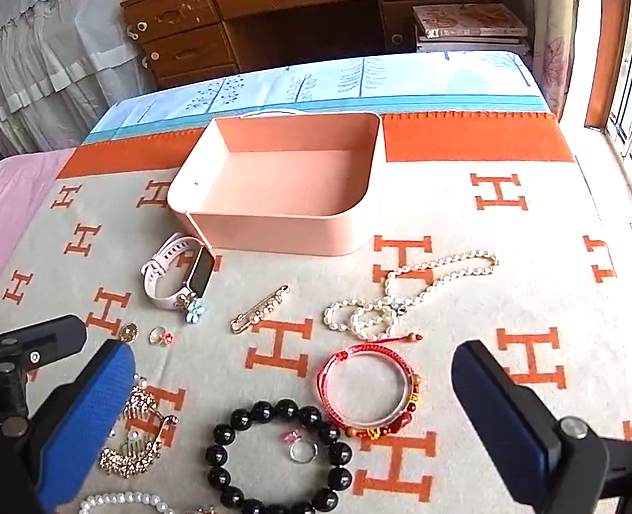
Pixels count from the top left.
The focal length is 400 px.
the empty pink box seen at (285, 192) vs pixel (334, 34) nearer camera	empty pink box seen at (285, 192)
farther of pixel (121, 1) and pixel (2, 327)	pixel (121, 1)
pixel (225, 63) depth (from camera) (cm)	119.0
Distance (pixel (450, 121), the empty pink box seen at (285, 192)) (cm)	18.8
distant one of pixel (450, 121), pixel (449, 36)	pixel (449, 36)
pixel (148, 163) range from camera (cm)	45.2
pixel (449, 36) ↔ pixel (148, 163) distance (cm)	67.6
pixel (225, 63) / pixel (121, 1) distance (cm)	44.5
